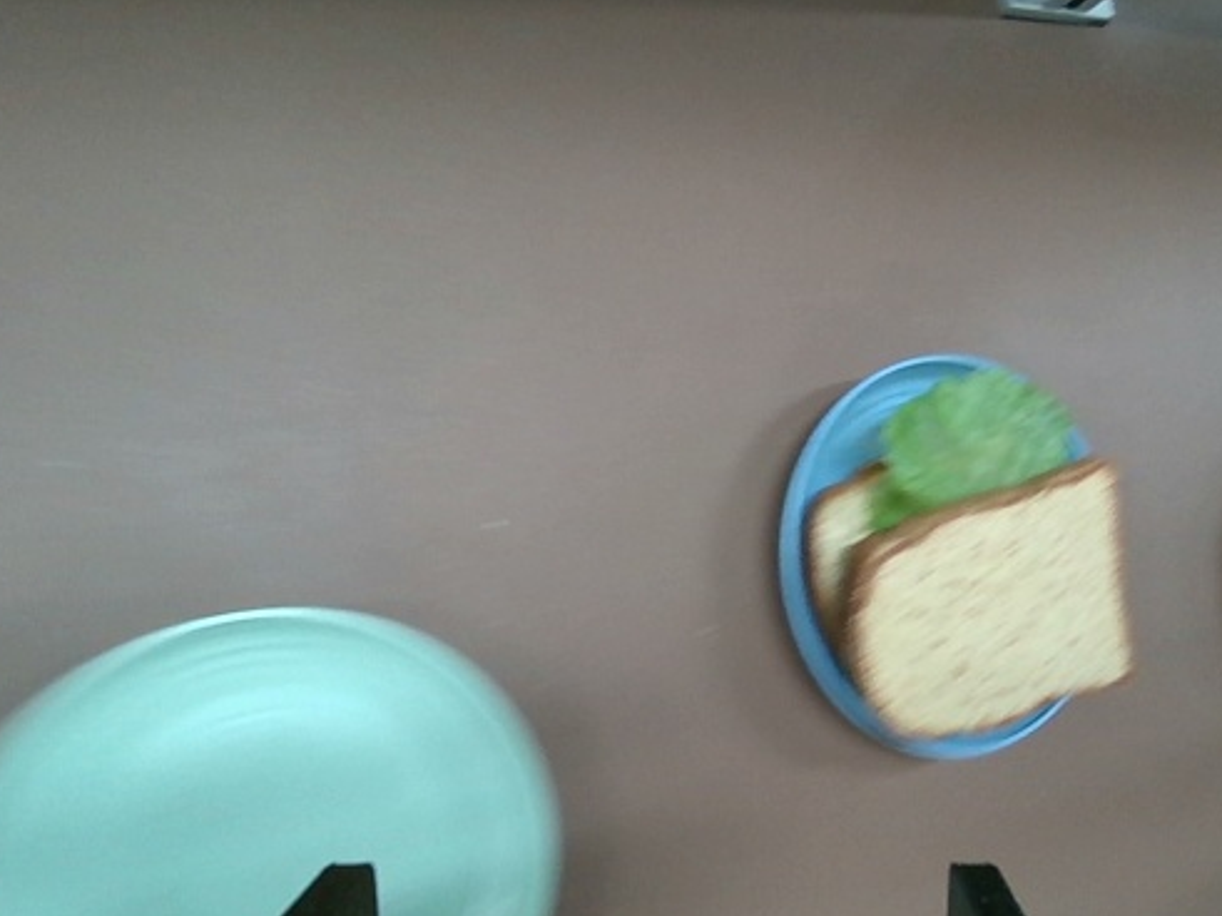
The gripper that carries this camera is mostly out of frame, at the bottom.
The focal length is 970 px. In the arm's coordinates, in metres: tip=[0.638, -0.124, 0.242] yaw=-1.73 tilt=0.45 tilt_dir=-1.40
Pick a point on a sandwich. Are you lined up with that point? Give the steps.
Sandwich: at (994, 601)
Spot straight below the gripper: (450, 709)
Error right in the image: about 0.249 m
Error up in the image: about 0.037 m
Image right, in the arm's axes = (cos(yaw), sin(yaw)) = (cos(-1.73), sin(-1.73)) = (-0.159, -0.987)
Image up, in the arm's axes = (-sin(yaw), cos(yaw)) = (0.987, -0.159)
Move = error right * image right + error up * image up = 0.249 * (-0.159, -0.987) + 0.037 * (0.987, -0.159) = (-0.003, -0.252) m
Target = tip + move = (0.638, -0.124) + (-0.003, -0.252) = (0.635, -0.376) m
Distance to move = sqrt((-0.003)^2 + (-0.252)^2) = 0.252 m
Lined up (within 0.02 m)? 0.252 >= 0.02, so no
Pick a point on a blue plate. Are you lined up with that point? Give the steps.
Blue plate: at (792, 533)
Spot straight below the gripper: (450, 709)
Error right in the image: about 0.160 m
Error up in the image: about 0.071 m
Image right, in the arm's axes = (cos(yaw), sin(yaw)) = (cos(-1.73), sin(-1.73)) = (-0.159, -0.987)
Image up, in the arm's axes = (-sin(yaw), cos(yaw)) = (0.987, -0.159)
Move = error right * image right + error up * image up = 0.160 * (-0.159, -0.987) + 0.071 * (0.987, -0.159) = (0.045, -0.169) m
Target = tip + move = (0.638, -0.124) + (0.045, -0.169) = (0.683, -0.293) m
Distance to move = sqrt(0.045^2 + (-0.169)^2) = 0.175 m
Lined up (within 0.02 m)? 0.175 >= 0.02, so no
